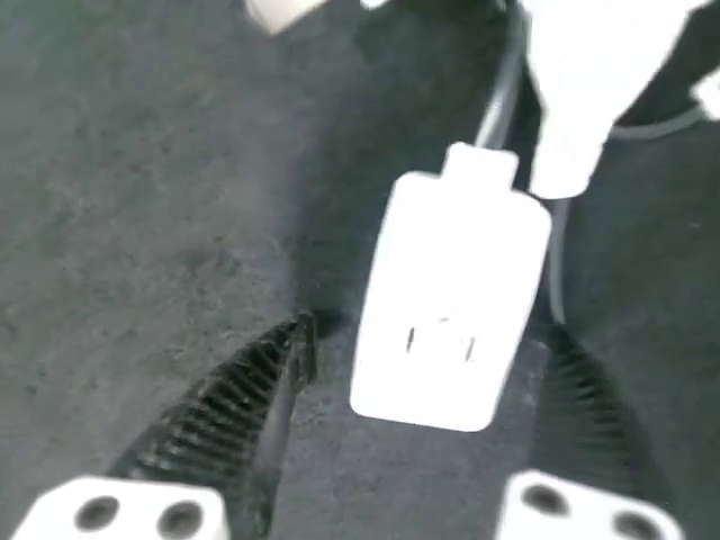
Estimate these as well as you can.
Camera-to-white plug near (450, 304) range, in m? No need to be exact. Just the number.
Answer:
0.09
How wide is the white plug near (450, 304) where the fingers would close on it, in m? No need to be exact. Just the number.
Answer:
0.03
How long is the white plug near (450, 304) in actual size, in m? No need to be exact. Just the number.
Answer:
0.06
